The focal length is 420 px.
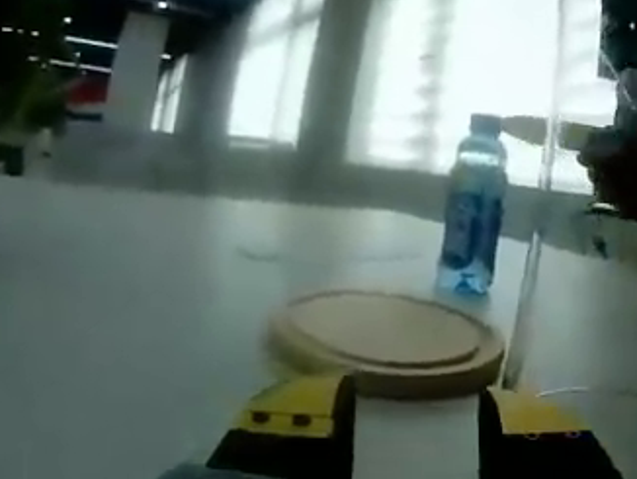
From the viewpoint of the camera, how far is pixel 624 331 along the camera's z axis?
33.8 cm

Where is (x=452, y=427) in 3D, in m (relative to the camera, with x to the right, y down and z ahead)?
(0.065, 0.101, 0.196)

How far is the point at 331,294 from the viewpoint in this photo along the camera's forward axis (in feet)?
1.21

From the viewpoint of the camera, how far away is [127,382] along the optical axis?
207mm

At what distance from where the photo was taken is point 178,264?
0.47 m

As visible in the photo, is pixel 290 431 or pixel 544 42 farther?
pixel 544 42

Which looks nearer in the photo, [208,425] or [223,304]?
[208,425]

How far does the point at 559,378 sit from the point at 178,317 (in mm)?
290

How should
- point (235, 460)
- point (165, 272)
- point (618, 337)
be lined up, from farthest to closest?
point (165, 272) > point (618, 337) > point (235, 460)

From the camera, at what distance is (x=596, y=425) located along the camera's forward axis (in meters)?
0.18

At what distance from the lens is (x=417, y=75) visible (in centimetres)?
188.4

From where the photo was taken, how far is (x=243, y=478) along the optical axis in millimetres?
72

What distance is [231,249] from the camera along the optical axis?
0.59 meters

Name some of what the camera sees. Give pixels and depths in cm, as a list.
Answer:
- wooden disc (385,339): 27.7 cm

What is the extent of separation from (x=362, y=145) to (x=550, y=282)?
178.3cm

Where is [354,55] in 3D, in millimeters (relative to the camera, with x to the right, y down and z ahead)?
(177, -1103, 2329)

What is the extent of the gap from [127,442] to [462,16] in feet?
6.55

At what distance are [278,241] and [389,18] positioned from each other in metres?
1.89
